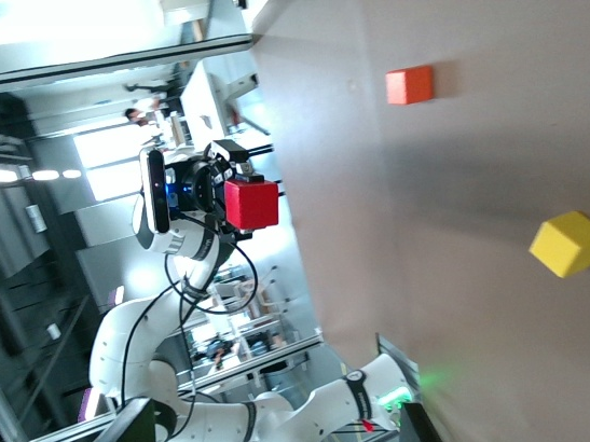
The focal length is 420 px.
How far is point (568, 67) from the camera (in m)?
0.44
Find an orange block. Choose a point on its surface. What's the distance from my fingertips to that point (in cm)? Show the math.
Where the fingertips would meet: pixel (281, 412), depth ≈ 16.4 cm
Orange block: pixel (410, 85), depth ≈ 62.6 cm
Ahead = object depth - fingertip depth = 62.6 - 16.4 = 46.2 cm
Right of the fingertips ≈ 16.4 cm
Down from the fingertips ≈ -32.3 cm
Distance = √(ahead² + right² + down²) = √(46.2² + 16.4² + (-32.3)²) = 58.7 cm
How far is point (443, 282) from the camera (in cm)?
77.7
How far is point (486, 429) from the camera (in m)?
0.79
